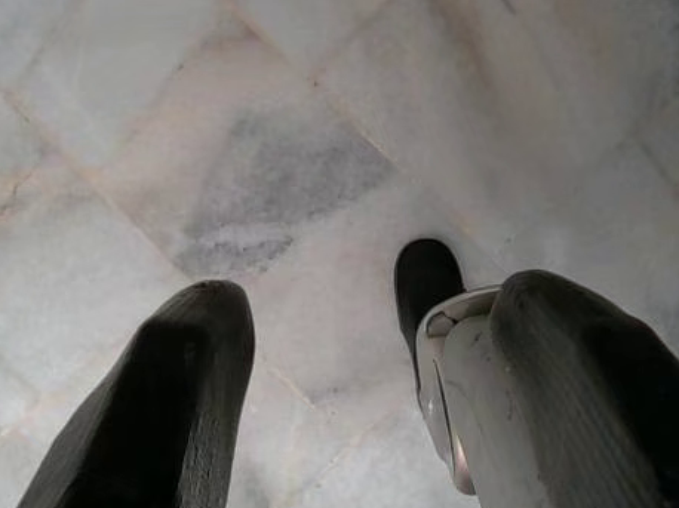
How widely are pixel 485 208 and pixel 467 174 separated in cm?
4.1

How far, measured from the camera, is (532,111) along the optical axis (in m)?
0.644

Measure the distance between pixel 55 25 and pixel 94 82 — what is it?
8.1 cm

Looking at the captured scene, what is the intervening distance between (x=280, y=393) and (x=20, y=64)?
1.592 ft

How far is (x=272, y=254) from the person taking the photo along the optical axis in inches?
26.49

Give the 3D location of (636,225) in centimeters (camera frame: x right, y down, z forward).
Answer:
(31.3, -3.0, 64.0)

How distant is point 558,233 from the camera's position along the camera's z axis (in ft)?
2.121

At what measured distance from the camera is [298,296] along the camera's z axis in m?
0.672

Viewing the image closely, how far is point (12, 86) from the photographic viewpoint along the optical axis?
697 millimetres

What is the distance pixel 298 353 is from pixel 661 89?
47.7 centimetres

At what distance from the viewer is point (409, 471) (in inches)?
26.25

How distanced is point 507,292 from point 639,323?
25 mm

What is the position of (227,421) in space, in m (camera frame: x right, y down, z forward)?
(-0.016, 0.024, 0.086)

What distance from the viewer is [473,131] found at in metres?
0.650

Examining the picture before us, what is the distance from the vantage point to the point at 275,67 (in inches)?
26.19

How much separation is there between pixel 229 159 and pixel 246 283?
0.140m

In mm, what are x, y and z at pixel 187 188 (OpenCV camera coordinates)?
(-171, -73, 679)

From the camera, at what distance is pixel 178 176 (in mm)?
680
